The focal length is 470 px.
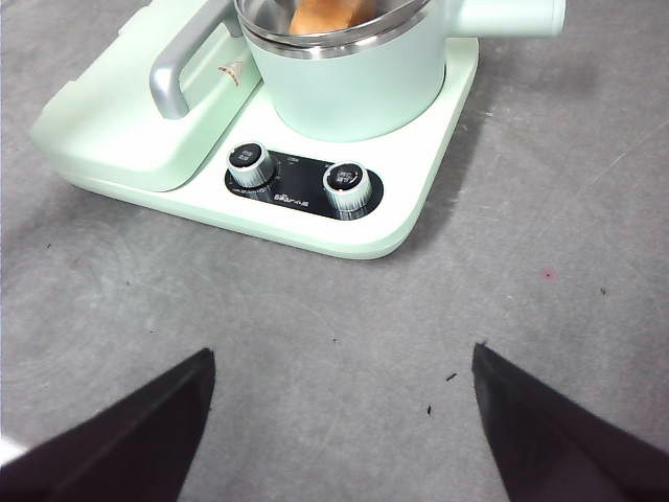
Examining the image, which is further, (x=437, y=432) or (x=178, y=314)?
(x=178, y=314)

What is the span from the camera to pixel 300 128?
1.283ft

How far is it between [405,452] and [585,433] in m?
0.24

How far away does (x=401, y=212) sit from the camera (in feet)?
1.10

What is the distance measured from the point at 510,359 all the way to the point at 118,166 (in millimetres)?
331

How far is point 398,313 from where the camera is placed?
355mm

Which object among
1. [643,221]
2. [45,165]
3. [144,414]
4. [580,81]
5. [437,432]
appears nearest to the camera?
[144,414]

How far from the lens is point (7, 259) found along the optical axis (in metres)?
0.46

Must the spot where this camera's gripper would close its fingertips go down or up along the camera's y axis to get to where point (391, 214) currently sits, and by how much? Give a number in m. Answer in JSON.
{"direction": "up", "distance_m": 0.054}

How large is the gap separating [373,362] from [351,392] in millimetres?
26

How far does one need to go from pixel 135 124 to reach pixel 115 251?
0.12m

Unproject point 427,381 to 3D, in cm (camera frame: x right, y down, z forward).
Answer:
(5.8, 9.1, 32.4)

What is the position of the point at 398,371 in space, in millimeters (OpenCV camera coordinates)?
(39, 86, 331)

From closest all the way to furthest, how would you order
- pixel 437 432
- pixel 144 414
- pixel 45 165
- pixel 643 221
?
1. pixel 144 414
2. pixel 437 432
3. pixel 643 221
4. pixel 45 165

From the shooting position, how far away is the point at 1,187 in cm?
52.3

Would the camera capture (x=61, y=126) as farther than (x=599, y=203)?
Yes

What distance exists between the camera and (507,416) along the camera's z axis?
0.328 feet

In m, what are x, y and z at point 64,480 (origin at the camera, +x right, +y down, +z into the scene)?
(-0.040, 0.033, 0.068)

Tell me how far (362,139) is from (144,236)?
22.5 cm

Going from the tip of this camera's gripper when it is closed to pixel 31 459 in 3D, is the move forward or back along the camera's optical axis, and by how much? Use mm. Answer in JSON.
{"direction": "back", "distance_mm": 50}

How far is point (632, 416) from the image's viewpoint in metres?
0.29

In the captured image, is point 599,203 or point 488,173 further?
point 488,173

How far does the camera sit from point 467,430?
0.994ft

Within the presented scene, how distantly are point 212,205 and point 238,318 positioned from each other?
0.09m

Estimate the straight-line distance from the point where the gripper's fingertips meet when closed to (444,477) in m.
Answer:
0.21

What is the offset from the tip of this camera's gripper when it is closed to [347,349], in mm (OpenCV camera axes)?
(2, 44, 224)

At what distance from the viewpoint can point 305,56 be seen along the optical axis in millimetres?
321
